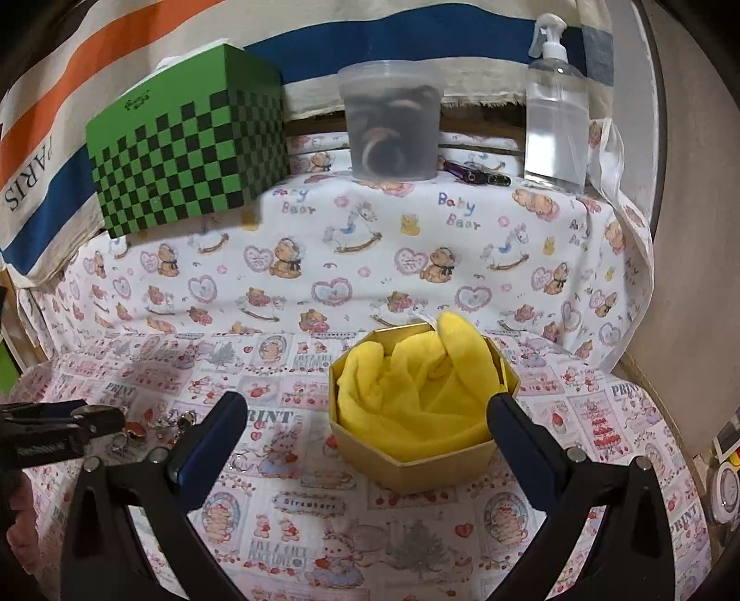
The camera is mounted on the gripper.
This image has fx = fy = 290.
Query: What is the distance between the camera and the point at (463, 512) in cm?
Result: 13.0 cm.
Query: Could you estimate how far the point at (285, 463) is from the camera in cm?
Result: 16.5 cm.
Query: Give the depth of the point at (416, 123) relative to the camera. Give it in cm.
Result: 18.9 cm.
Query: how far away is the point at (412, 77) from the camera in this shot
Give it in cm.
Result: 15.9 cm.
Query: The point at (405, 247) — depth in cm?
Result: 23.1 cm.
